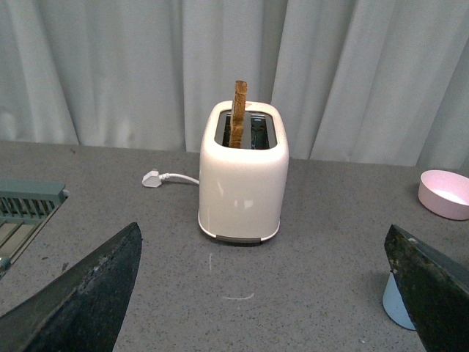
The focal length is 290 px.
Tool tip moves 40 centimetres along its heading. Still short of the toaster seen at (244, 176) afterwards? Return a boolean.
false
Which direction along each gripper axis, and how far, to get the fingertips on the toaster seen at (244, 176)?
right by 0.4 centimetres; down by 12.6 centimetres; forward by 26.6 centimetres
